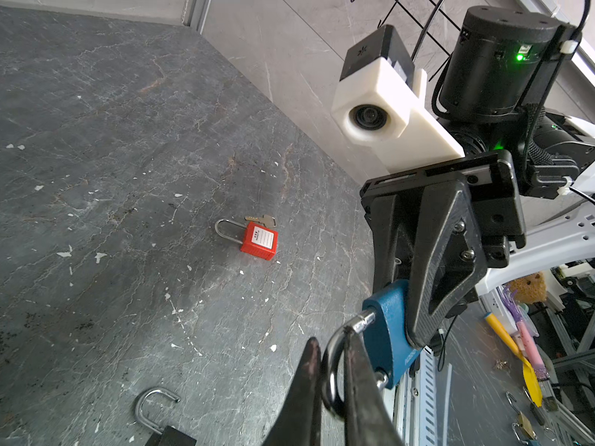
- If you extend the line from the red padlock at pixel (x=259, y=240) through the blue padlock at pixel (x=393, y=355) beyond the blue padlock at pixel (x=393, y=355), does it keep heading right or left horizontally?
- right
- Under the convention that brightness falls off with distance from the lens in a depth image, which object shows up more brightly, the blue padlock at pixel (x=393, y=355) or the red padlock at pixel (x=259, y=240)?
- the blue padlock
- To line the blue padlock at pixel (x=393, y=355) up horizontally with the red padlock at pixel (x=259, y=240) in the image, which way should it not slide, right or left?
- right
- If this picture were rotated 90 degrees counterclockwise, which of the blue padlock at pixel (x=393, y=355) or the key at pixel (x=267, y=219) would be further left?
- the key
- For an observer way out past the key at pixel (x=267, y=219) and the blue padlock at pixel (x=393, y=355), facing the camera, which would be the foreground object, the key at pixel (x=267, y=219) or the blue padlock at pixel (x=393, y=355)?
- the key
